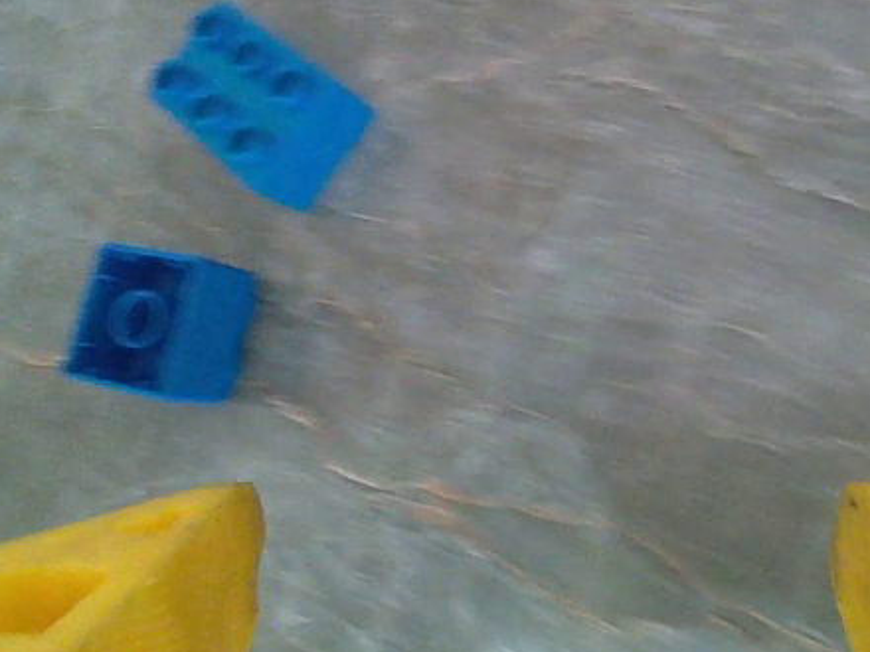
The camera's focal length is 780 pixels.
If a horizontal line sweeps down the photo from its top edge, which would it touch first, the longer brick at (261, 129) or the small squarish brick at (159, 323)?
the longer brick
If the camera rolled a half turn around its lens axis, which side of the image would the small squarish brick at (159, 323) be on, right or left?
right
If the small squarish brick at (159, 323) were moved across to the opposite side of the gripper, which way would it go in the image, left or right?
right
